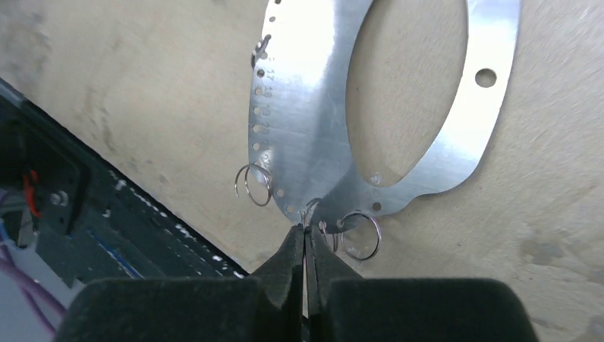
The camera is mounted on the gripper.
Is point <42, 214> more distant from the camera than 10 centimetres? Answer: yes
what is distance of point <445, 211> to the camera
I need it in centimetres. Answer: 15.9 centimetres
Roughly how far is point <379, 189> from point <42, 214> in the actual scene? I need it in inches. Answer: 12.7 inches
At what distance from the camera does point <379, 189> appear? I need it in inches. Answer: 6.7 inches
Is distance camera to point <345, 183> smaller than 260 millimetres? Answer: yes
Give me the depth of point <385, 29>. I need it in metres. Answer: 0.167 metres
